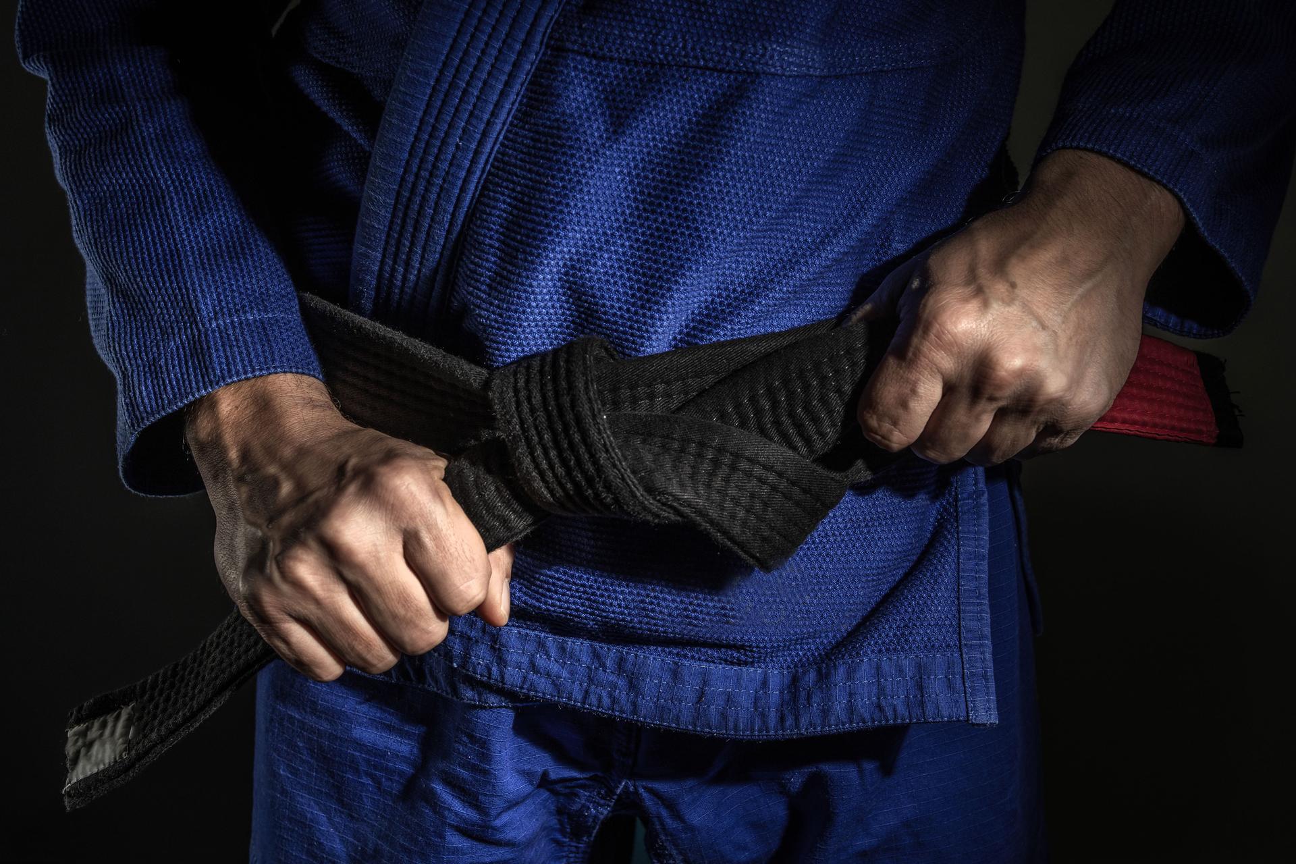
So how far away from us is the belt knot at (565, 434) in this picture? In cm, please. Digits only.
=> 50.9
